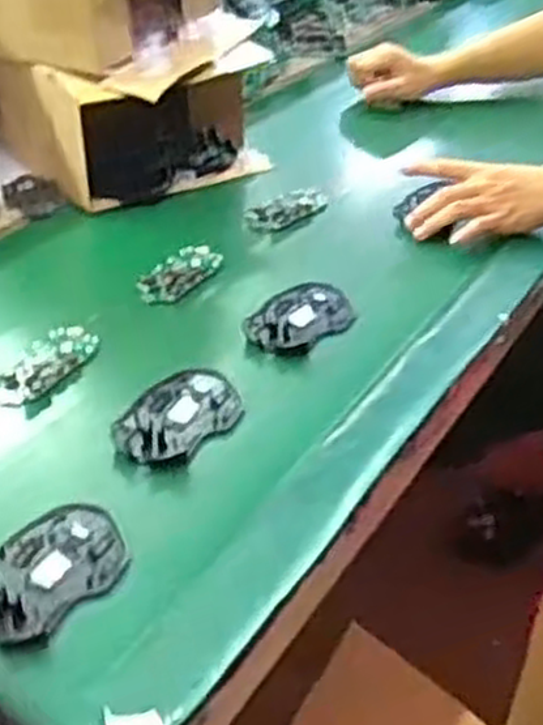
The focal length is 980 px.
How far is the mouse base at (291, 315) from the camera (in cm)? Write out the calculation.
Opposite edges: (250, 346), (343, 291)
Physical size: about 9.2 cm
Apparent size = sqrt((343 - 250)^2 + (346 - 291)^2) = 108 px
Distance from the camera = focal length * physical size / apparent size = 980 * 9.2 / 108 = 83.5 cm
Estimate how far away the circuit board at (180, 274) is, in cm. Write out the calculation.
Opposite edges: (143, 301), (213, 249)
Physical size: about 7.9 cm
Apparent size = sqrt((213 - 143)^2 + (301 - 249)^2) = 87 px
Distance from the camera = focal length * physical size / apparent size = 980 * 7.9 / 87 = 89.0 cm
